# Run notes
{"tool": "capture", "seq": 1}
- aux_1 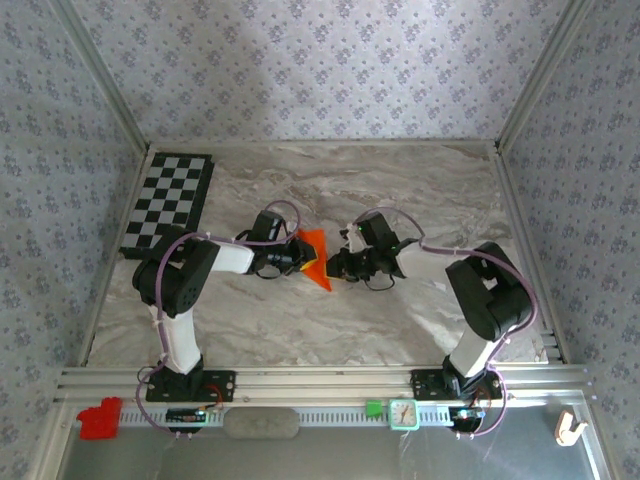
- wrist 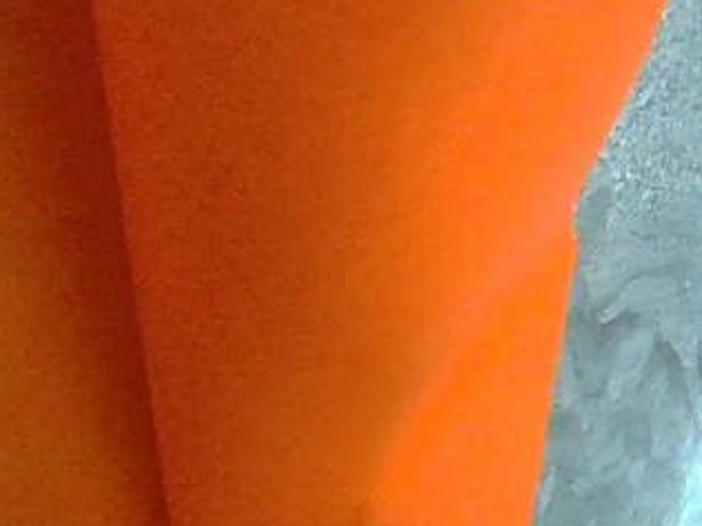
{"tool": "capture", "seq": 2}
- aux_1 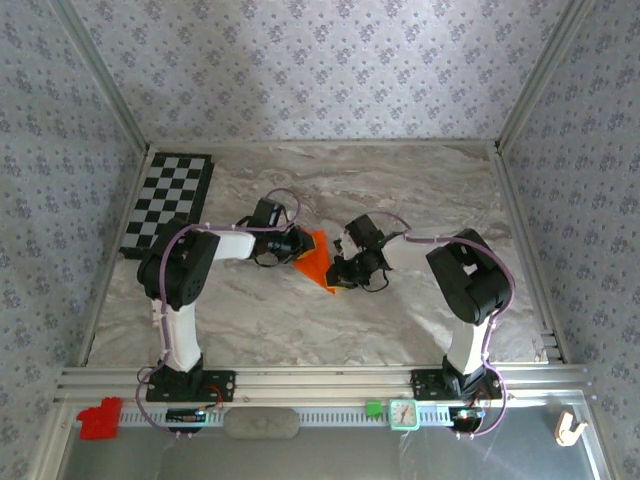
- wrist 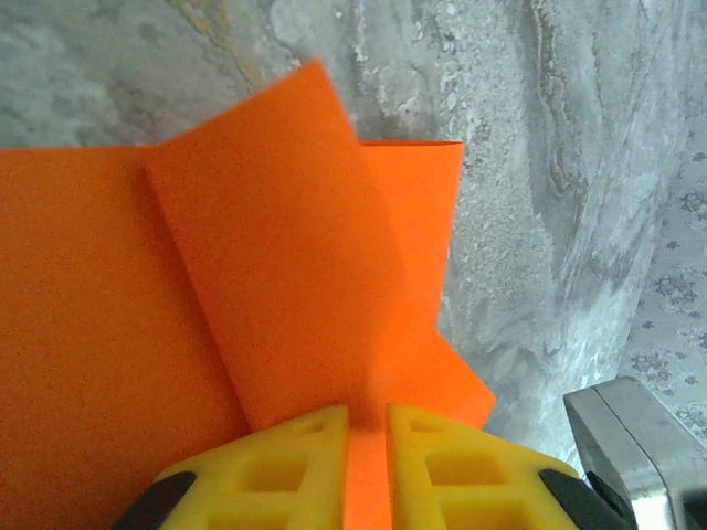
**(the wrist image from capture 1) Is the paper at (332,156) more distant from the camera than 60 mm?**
yes

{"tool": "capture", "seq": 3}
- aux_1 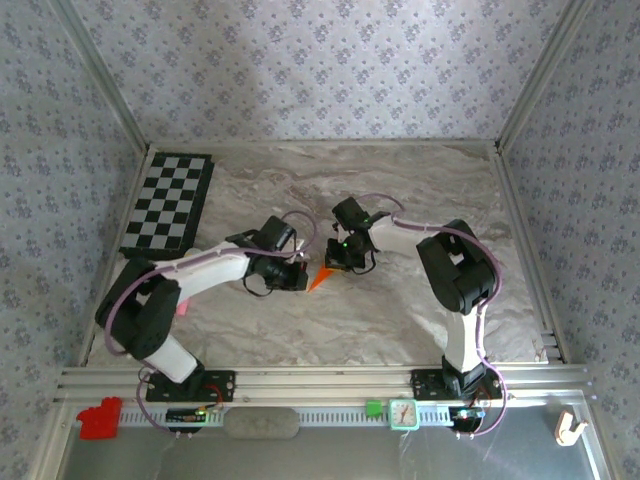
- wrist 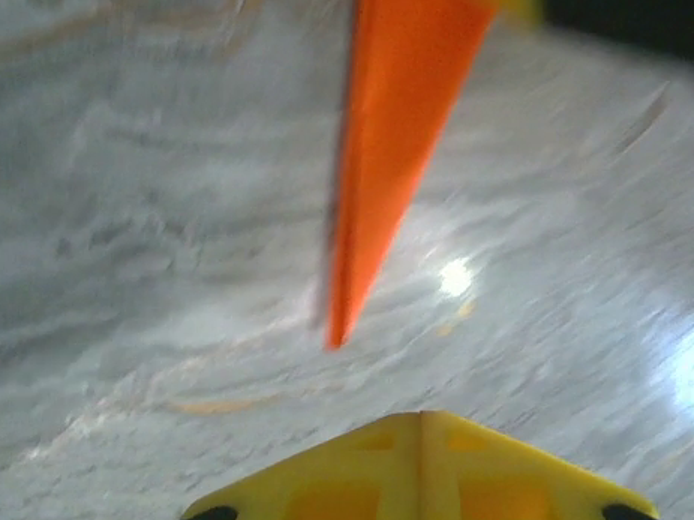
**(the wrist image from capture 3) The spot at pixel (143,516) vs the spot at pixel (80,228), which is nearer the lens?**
The closer one is the spot at pixel (80,228).

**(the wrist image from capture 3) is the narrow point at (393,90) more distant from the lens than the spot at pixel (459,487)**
yes

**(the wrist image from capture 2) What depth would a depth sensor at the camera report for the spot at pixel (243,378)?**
Approximately 71 mm.

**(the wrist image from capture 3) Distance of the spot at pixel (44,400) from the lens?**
116 mm or so.

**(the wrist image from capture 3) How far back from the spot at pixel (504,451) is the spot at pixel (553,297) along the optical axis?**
Estimated 90 mm.

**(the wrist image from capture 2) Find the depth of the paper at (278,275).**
68 mm, roughly.

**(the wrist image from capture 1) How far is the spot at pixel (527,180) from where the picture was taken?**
Depth: 100 mm.

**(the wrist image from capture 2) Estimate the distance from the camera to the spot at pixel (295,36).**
Maybe 66 mm.

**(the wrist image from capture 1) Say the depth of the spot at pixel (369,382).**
Depth: 84 mm.

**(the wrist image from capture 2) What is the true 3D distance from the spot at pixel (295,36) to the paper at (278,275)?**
Close to 37 mm.

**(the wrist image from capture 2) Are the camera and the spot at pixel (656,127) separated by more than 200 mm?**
yes

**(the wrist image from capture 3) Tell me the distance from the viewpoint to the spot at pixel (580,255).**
Approximately 164 mm.

